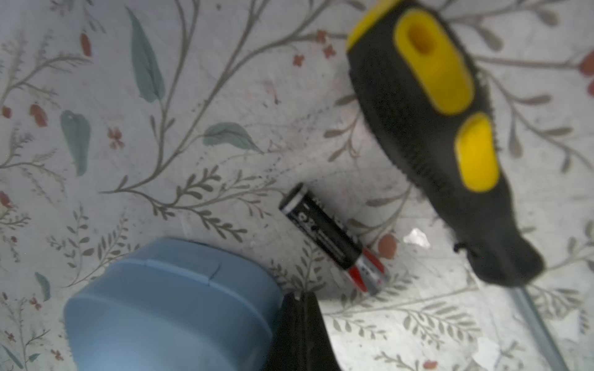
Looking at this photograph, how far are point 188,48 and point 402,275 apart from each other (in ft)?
0.39

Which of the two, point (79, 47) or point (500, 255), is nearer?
point (500, 255)

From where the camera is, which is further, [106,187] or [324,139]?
[106,187]

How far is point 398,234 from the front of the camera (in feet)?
0.26

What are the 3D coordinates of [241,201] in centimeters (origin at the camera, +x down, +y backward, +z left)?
(0.7, -9.2, 2.4)

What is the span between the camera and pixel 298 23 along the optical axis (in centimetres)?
6.8

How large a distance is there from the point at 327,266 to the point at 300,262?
0.48 inches

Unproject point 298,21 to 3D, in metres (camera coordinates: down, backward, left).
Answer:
(-0.050, -0.068, -0.001)

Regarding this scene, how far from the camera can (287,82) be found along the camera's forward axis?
7.4cm

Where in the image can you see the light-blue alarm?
(167, 308)

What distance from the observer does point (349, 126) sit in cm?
7.3

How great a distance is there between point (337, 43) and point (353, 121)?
2.4cm

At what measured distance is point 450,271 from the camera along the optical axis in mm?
79

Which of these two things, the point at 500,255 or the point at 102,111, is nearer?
the point at 500,255

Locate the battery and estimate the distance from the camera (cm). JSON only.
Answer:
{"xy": [334, 238], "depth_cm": 7.3}

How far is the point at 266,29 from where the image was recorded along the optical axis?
0.232ft

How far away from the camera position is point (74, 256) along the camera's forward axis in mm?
133

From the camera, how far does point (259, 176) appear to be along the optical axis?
8.7cm

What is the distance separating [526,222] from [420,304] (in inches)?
1.81
